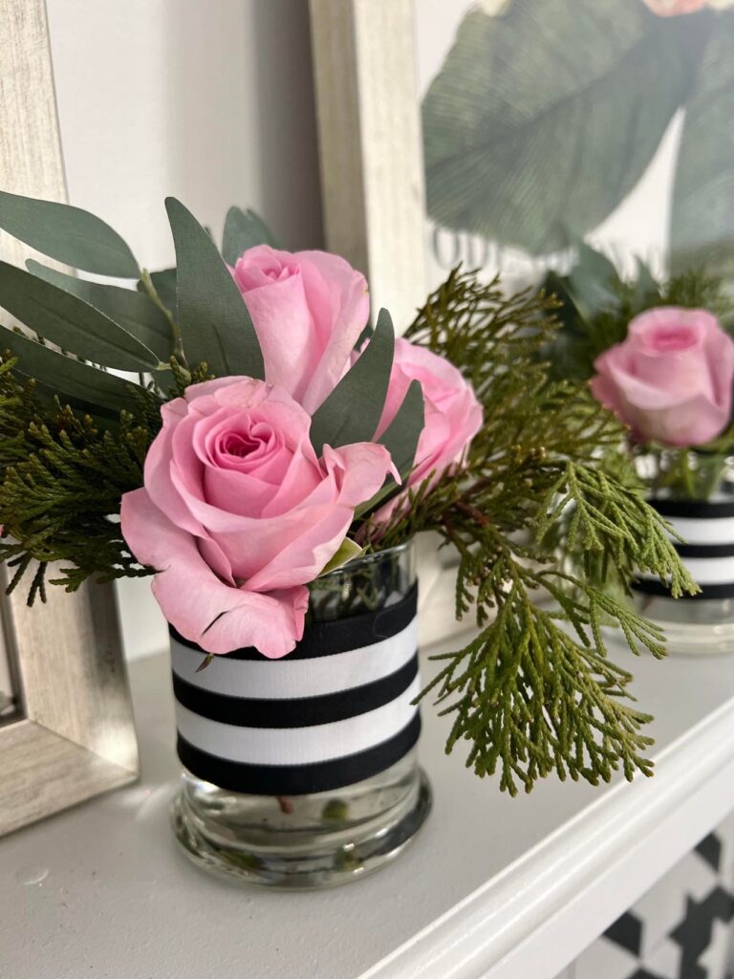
[request] How far off is the clear glass jar @ x=339, y=809 from whoever took this picture?
[reply] roughly 15.8 inches
[request] How far is the glass vase @ x=307, y=738 from where the picture was taken?
[reply] roughly 15.3 inches
[request] More than 2.1 inches wide: is that true of the glass vase @ x=307, y=738?
[reply] yes
